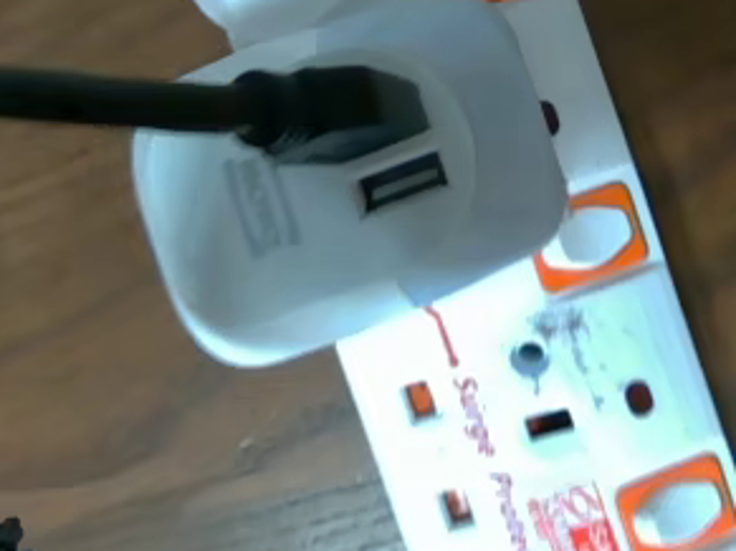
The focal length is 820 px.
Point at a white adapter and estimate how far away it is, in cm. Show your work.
Pixel: (304, 251)
Edge pixels: (154, 241), (540, 112)
Apparent size = sqrt((540 - 154)^2 + (241 - 112)^2) = 407 px
True size: about 6.5 cm
Depth = focal length * true size / apparent size = 820 * 6.5 / 407 = 13.1 cm
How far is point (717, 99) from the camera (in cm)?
17.1
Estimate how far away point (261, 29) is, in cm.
15.9
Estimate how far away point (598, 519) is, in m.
0.157
